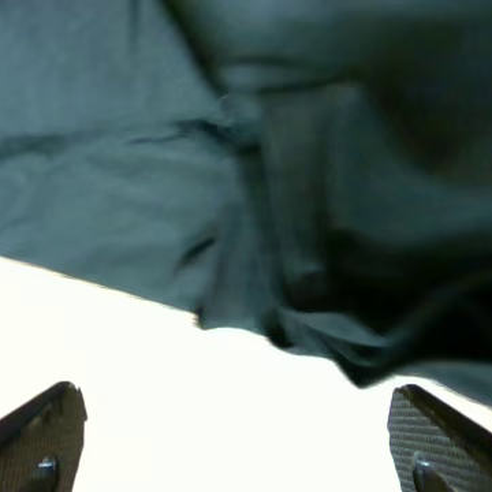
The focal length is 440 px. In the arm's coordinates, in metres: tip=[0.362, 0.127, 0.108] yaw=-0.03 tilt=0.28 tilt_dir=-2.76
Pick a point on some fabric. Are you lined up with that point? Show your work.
Fabric: at (286, 164)
Spot straight below the gripper: (286, 253)
Error right in the image ≈ -0.003 m
Error up in the image ≈ 0.027 m
Image right, in the arm's axes = (cos(yaw), sin(yaw)) = (cos(-0.03), sin(-0.03)) = (1.000, -0.030)
Image up, in the arm's axes = (-sin(yaw), cos(yaw)) = (0.030, 1.000)
Move = error right * image right + error up * image up = -0.003 * (1.000, -0.030) + 0.027 * (0.030, 1.000) = (-0.002, 0.027) m
Goal = tip + move = (0.362, 0.127) + (-0.002, 0.027) = (0.360, 0.154) m
Length of the move = sqrt((-0.002)^2 + 0.027^2) = 0.027 m
Lined up (within 0.02 m)? 0.027 >= 0.02, so no
